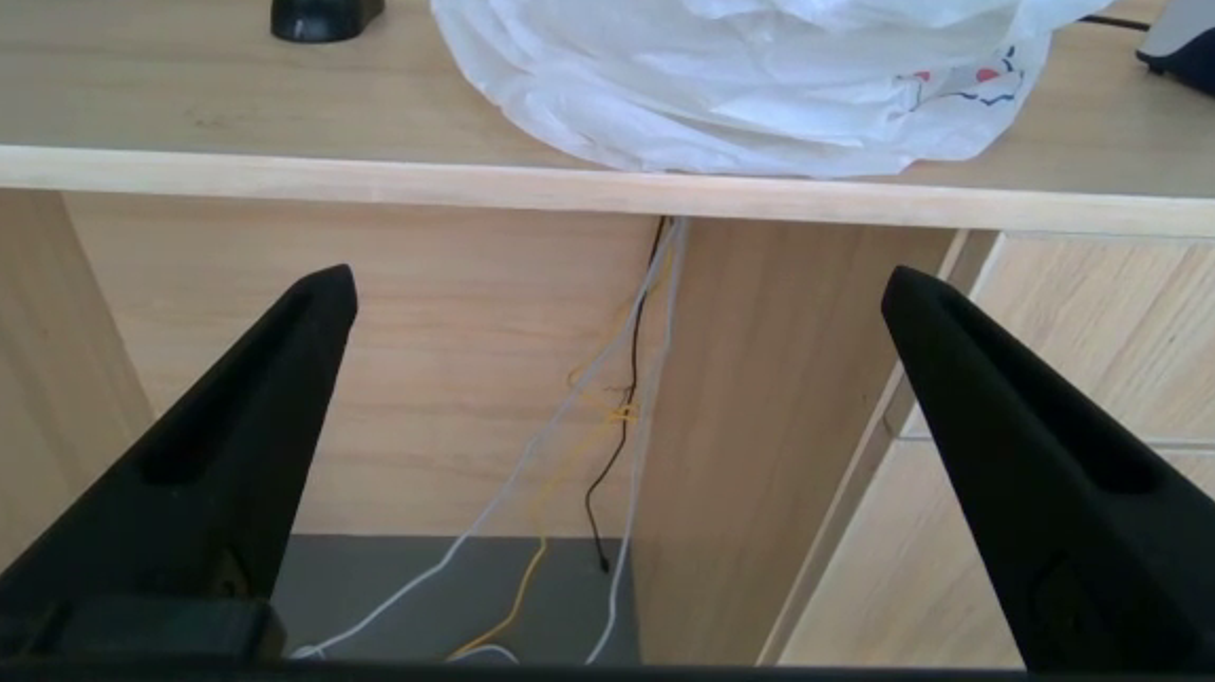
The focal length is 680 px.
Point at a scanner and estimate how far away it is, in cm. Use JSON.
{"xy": [1205, 39], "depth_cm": 34.7}
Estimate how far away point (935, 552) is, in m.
0.428
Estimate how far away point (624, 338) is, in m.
0.852
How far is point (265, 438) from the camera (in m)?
0.091
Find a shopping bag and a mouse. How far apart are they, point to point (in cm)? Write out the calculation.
Shopping bag: at (765, 28), depth ≈ 21.9 cm
Mouse: at (328, 1), depth ≈ 37.8 cm
Gap across the image ≈ 21.4 cm
Depth gap = 37.8 - 21.9 = 15.9 cm
Straight-line distance = sqrt(gap across the image^2 + depth gap^2) = sqrt(21.4^2 + 15.9^2) = 26.7 cm
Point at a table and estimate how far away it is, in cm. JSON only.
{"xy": [110, 79], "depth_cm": 32.1}
